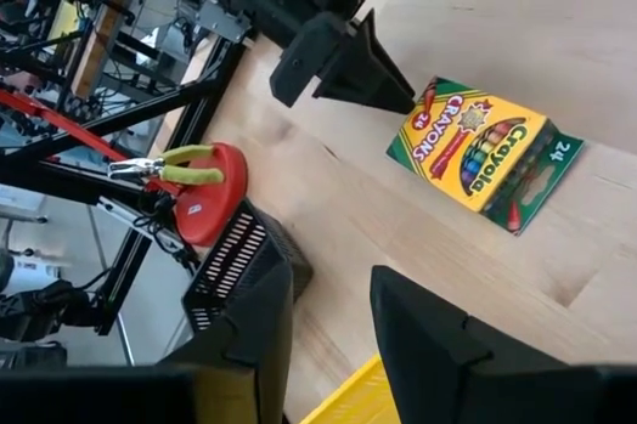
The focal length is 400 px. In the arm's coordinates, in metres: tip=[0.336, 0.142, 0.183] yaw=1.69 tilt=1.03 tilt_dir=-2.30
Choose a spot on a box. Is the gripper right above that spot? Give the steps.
Box: at (486, 150)
Going straight down, the gripper lands at: (563, 321)
Gap right in the picture: about -0.016 m
Gap up in the picture: about 0.110 m
Picture right, in the arm's axes = (cos(yaw), sin(yaw)) = (cos(1.69), sin(1.69)) = (-0.119, 0.993)
Picture up, in the arm's axes = (-sin(yaw), cos(yaw)) = (-0.993, -0.119)
Move = gap right * picture right + gap up * picture up = -0.016 * (-0.119, 0.993) + 0.110 * (-0.993, -0.119) = (-0.107, -0.029) m
Target = tip + move = (0.336, 0.142) + (-0.107, -0.029) = (0.229, 0.113) m
Distance to move = sqrt((-0.107)^2 + (-0.029)^2) = 0.111 m
Lined up (within 0.02 m)? 0.111 >= 0.02, so no
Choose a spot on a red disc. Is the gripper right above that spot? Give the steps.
Red disc: at (208, 202)
Going straight down, the gripper lands at: (563, 321)
Gap right in the picture: about -0.371 m
Gap up in the picture: about 0.174 m
Picture right, in the arm's axes = (cos(yaw), sin(yaw)) = (cos(1.69), sin(1.69)) = (-0.119, 0.993)
Picture up, in the arm's axes = (-sin(yaw), cos(yaw)) = (-0.993, -0.119)
Move = gap right * picture right + gap up * picture up = -0.371 * (-0.119, 0.993) + 0.174 * (-0.993, -0.119) = (-0.129, -0.389) m
Target = tip + move = (0.336, 0.142) + (-0.129, -0.389) = (0.207, -0.247) m
Distance to move = sqrt((-0.129)^2 + (-0.389)^2) = 0.410 m
Lined up (within 0.02 m)? 0.410 >= 0.02, so no
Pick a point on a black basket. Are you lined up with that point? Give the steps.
Black basket: at (257, 244)
Going straight down, the gripper lands at: (563, 321)
Gap right in the picture: about -0.279 m
Gap up in the picture: about 0.100 m
Picture right, in the arm's axes = (cos(yaw), sin(yaw)) = (cos(1.69), sin(1.69)) = (-0.119, 0.993)
Picture up, in the arm's axes = (-sin(yaw), cos(yaw)) = (-0.993, -0.119)
Move = gap right * picture right + gap up * picture up = -0.279 * (-0.119, 0.993) + 0.100 * (-0.993, -0.119) = (-0.066, -0.289) m
Target = tip + move = (0.336, 0.142) + (-0.066, -0.289) = (0.270, -0.147) m
Distance to move = sqrt((-0.066)^2 + (-0.289)^2) = 0.296 m
Lined up (within 0.02 m)? 0.296 >= 0.02, so no
